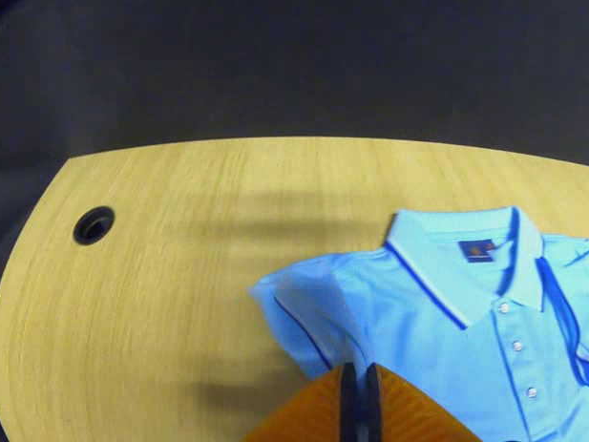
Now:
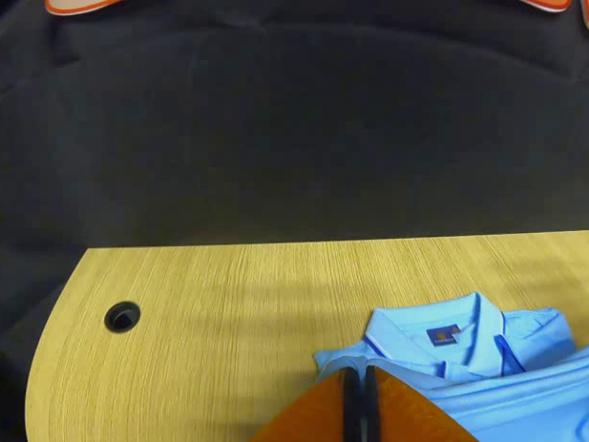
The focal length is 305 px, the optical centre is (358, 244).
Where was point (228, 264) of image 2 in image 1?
[223, 160]
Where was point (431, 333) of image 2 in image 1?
[464, 246]
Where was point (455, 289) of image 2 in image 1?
[487, 200]
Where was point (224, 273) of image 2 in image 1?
[217, 169]
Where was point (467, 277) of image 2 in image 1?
[499, 190]
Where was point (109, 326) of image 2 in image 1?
[78, 238]
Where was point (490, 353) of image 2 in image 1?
[530, 278]
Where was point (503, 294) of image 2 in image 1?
[537, 215]
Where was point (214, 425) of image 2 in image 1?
[188, 359]
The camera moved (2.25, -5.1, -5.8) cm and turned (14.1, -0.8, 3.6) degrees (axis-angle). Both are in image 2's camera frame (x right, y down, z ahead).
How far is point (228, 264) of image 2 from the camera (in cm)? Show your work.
Match in image 1: (223, 160)
Lens distortion: too large to triangulate
Estimated depth ~ 38.4 cm
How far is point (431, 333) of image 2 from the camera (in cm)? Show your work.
Match in image 1: (464, 246)
Lens distortion: too large to triangulate
Estimated depth ~ 32.4 cm
